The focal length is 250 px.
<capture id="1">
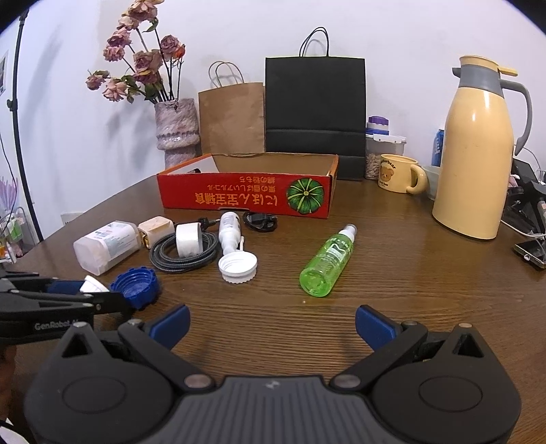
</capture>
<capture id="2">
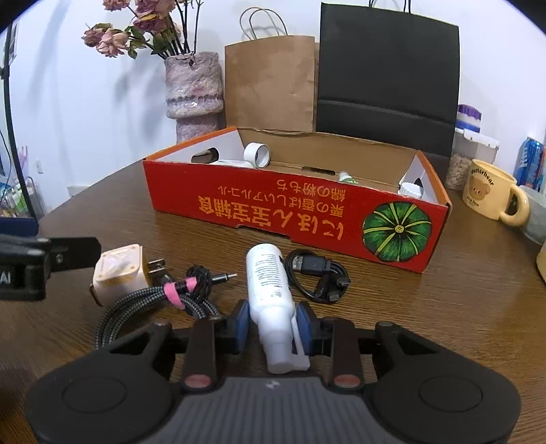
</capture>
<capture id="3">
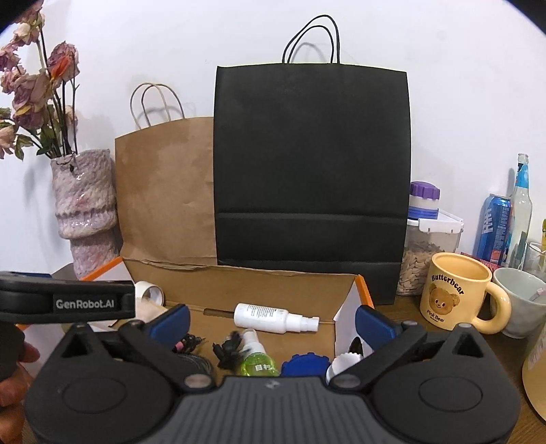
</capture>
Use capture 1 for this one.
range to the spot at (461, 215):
33.5 cm
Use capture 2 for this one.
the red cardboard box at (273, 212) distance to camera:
23.5 cm
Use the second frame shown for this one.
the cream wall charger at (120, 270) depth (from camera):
16.2 cm
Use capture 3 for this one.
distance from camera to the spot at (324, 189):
30.3 cm
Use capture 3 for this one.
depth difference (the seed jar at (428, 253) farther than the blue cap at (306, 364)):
10.6 cm
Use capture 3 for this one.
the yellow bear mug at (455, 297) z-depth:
25.0 cm
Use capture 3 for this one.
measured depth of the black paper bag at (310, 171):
29.8 cm
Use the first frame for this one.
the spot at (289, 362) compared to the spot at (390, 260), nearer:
the spot at (289, 362)
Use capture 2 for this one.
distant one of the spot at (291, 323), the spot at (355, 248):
the spot at (355, 248)
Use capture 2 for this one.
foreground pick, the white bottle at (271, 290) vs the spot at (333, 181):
the white bottle at (271, 290)
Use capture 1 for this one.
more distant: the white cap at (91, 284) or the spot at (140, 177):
the spot at (140, 177)
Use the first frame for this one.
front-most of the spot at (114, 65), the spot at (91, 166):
the spot at (114, 65)
